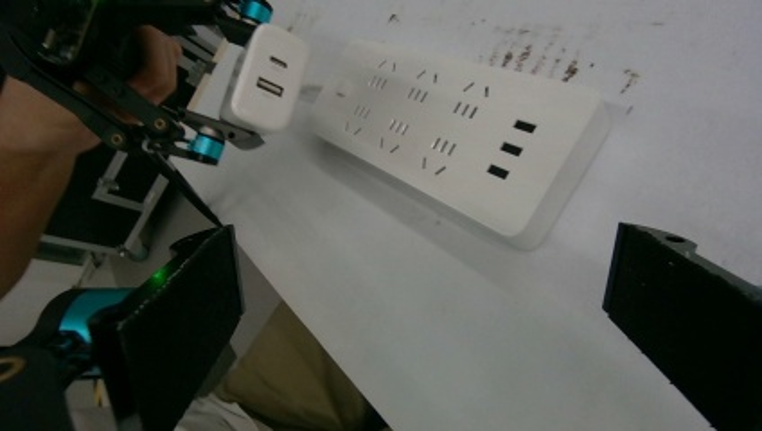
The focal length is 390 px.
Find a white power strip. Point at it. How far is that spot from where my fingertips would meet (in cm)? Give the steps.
Where the fingertips would meet: at (411, 237), depth: about 11.2 cm
White power strip: at (486, 133), depth: about 22.1 cm
Forward = object depth - fingertip depth = 22.1 - 11.2 = 10.9 cm
Right of the fingertips: about 5.1 cm
Down from the fingertips: about -5.2 cm
Distance = sqrt(forward^2 + right^2 + down^2) = sqrt(10.9^2 + 5.1^2 + (-5.2)^2) = 13.1 cm
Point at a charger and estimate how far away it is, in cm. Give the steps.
Pixel: (270, 65)
Edges: (250, 128), (284, 31)
Size in the image = sqrt((284 - 250)^2 + (128 - 31)^2) = 103 px
Actual size: about 4.7 cm
Depth = focal length * actual size / size in the image = 390 * 4.7 / 103 = 17.8 cm
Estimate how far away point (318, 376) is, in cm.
46.7
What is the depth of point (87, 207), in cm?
200.0
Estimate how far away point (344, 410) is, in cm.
46.3
